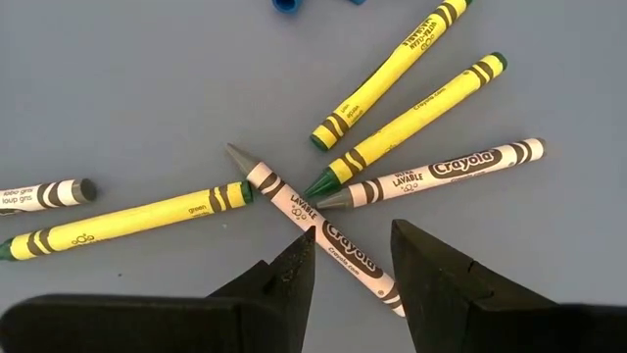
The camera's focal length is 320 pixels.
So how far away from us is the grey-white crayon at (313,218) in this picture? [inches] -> 4.5
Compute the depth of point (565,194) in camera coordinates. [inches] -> 5.2
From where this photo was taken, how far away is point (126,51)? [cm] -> 11.3
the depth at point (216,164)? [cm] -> 11.6
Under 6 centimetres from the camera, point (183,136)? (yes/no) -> no
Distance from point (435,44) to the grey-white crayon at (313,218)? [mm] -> 84
